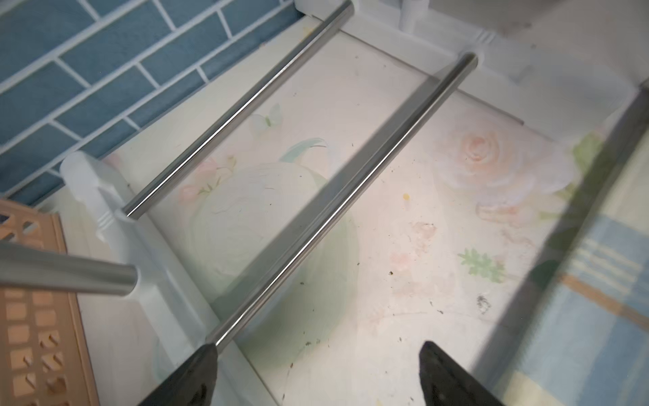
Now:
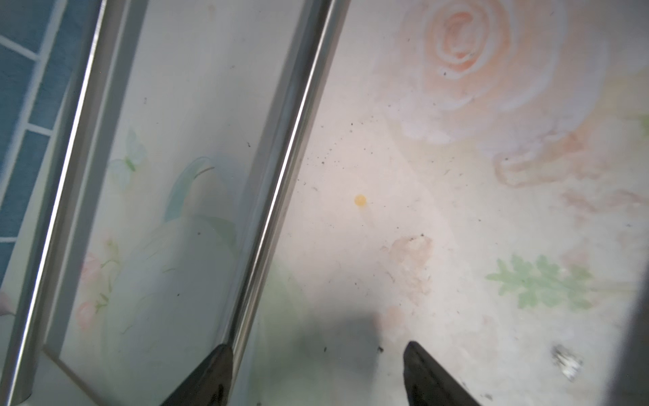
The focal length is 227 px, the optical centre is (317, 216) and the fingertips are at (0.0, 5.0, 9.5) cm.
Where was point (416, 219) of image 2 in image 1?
[432, 216]
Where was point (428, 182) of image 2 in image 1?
[443, 202]
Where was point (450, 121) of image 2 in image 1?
[462, 179]
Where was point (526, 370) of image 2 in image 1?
[463, 303]
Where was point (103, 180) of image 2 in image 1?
[243, 121]
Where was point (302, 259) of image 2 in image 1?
[362, 213]
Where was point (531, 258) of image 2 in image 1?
[480, 252]
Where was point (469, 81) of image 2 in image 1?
[476, 167]
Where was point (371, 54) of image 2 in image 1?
[435, 134]
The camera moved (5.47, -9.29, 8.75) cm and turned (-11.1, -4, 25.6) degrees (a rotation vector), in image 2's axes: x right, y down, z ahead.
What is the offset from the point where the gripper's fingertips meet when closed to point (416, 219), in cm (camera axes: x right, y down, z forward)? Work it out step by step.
In image 1: (432, 216)
Lens distortion: small
Corrected for the turn = (432, 216) rotated by (11.1, 4, -25.6) degrees = (435, 114)
Parallax in y = 114 - 219 = -105 px
Pixels from centre = 114 - 216 = -102 px
Depth = (focal length * move down - pixels from centre * move ahead) / parallax = (227 * (-9.29) - (-102) * 8.75) / (-105) = (-2108.83 - (-892.5)) / (-105) = -1216.33 / (-105) = 11.6 cm
Right of the camera = (x - centre x) * depth / focal length = (416 - 317) * 11.6 / 227 = 5.1 cm
Down from the camera = (y - centre y) * depth / focal length = (219 - 216) * 11.6 / 227 = 0.2 cm
From the fingertips = (right, down, depth) - fingertips = (5.1, 0.2, 11.6) - (0.0, 5.0, 9.5) = (5.1, -4.8, 2.1) cm
Between the fingers? no
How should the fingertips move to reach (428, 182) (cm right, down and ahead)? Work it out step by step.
In image 1: (443, 202)
Lens distortion: small
Corrected for the turn = (443, 202) rotated by (11.1, 4, -25.6) degrees = (441, 93)
Parallax in y = 93 - 182 = -89 px
Pixels from centre = 93 - 216 = -123 px
Depth = (focal length * move down - pixels from centre * move ahead) / parallax = (227 * (-9.29) - (-123) * 8.75) / (-89) = (-2108.83 - (-1076.25)) / (-89) = -1032.58 / (-89) = 11.6 cm
Right of the camera = (x - centre x) * depth / focal length = (428 - 317) * 11.6 / 227 = 5.7 cm
Down from the camera = (y - centre y) * depth / focal length = (182 - 216) * 11.6 / 227 = -1.7 cm
From the fingertips = (right, down, depth) - fingertips = (5.7, -1.7, 11.6) - (0.0, 5.0, 9.5) = (5.7, -6.7, 2.1) cm
Between the fingers? no
